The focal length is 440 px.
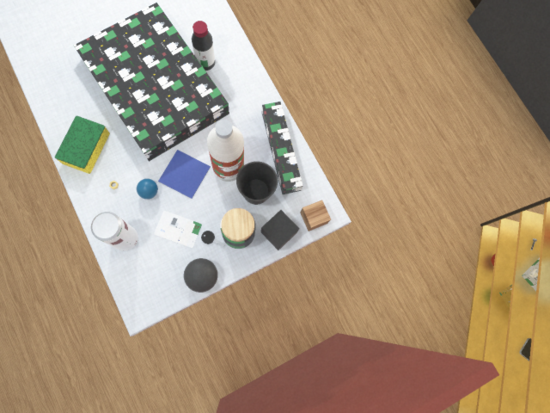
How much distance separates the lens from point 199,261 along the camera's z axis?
0.856m

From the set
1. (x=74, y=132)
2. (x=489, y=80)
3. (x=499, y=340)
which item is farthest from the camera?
(x=489, y=80)

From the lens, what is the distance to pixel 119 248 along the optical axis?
864 mm

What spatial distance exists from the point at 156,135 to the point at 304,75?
129.8cm

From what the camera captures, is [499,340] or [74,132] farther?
[499,340]

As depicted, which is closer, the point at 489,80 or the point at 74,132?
the point at 74,132

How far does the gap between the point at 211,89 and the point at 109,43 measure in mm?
245

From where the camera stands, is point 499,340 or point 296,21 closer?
point 499,340

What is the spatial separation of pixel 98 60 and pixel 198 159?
29.6 centimetres

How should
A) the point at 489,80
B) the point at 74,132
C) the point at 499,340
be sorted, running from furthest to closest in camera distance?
the point at 489,80 → the point at 499,340 → the point at 74,132

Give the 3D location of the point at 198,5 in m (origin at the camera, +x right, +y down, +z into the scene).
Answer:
(-0.183, -0.477, 1.053)

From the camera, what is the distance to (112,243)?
2.664ft

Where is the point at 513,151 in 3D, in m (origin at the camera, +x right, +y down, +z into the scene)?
(1.098, -0.255, 2.039)

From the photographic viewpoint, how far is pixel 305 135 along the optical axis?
6.532 feet

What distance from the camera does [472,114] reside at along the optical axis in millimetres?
2070

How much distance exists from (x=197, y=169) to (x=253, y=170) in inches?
5.04

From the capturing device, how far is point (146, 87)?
93.6cm

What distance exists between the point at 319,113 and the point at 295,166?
115.2 centimetres

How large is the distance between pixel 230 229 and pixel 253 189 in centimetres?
14.4

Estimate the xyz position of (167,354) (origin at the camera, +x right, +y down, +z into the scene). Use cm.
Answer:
(-42.2, 58.0, 173.4)

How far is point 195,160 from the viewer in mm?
958

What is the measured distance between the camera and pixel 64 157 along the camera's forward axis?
2.960 ft

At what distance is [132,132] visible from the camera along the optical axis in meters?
0.911
